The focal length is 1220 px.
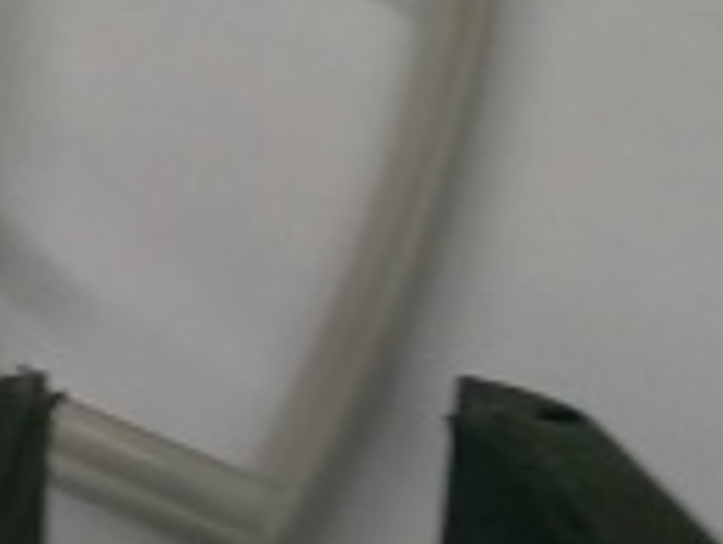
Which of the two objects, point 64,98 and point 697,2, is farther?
point 697,2

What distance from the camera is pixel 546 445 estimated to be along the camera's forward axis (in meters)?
0.092

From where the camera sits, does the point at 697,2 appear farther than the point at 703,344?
Yes

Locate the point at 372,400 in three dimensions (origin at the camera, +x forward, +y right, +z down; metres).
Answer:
(0.161, 0.001, 0.017)

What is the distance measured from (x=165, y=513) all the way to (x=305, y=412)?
23 millimetres

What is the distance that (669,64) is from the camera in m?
0.199

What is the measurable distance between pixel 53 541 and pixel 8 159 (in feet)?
0.202

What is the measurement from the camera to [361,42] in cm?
19.7

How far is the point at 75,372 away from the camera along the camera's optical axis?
158 millimetres

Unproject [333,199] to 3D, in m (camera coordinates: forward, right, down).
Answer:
(0.179, -0.005, -0.010)

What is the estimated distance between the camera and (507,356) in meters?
0.167

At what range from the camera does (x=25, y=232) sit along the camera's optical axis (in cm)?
17.0

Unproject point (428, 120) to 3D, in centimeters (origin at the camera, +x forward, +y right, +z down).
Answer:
(18.8, 0.9, -2.2)

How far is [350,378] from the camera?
0.532ft

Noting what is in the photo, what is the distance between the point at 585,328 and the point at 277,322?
0.041 metres

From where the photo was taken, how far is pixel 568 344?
0.553ft

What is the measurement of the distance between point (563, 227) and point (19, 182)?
0.078m

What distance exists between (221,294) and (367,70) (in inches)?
1.83

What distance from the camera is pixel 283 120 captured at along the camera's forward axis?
0.611 ft

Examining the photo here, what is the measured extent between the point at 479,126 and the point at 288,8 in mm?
37
